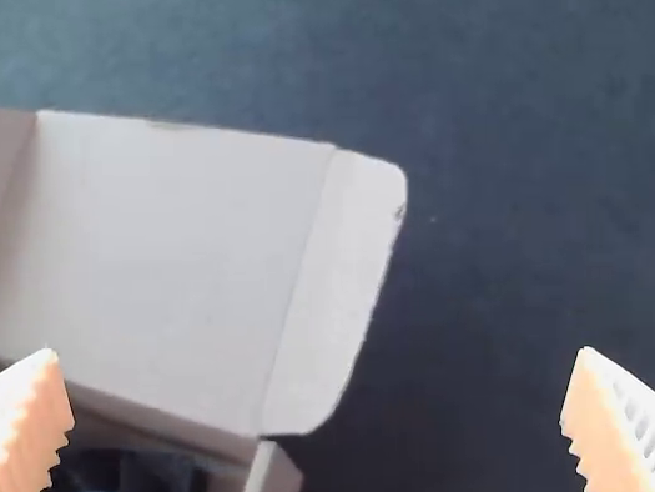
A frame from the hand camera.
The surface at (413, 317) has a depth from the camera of 374 mm.
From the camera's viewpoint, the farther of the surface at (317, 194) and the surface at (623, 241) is the surface at (623, 241).
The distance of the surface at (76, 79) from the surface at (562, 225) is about 381 mm.
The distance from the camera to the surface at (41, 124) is 329 mm.
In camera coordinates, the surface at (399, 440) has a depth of 339 mm.
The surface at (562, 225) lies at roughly 395 mm from the camera.
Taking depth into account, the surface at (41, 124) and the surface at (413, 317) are 227 mm apart.
